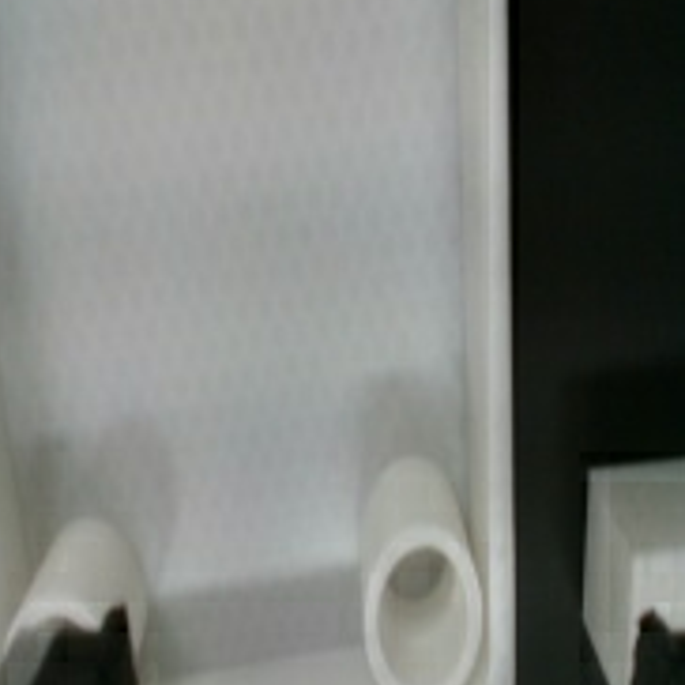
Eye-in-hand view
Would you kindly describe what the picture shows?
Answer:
A close view shows a pale, flat-bottomed piece with a raised rim and white cylindrical parts, next to a black surface with a white blocky object on it, and dark gripper tips at the bottom edge.
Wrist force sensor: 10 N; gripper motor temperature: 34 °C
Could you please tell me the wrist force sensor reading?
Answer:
10 N
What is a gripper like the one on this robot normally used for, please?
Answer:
Grasping and holding objects
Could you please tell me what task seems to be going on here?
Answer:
Possibly assembling white plastic parts
Estimate the distance that separates the point at x=562, y=660 and the point at x=351, y=671. In mm, please. Number only.
Answer:
74
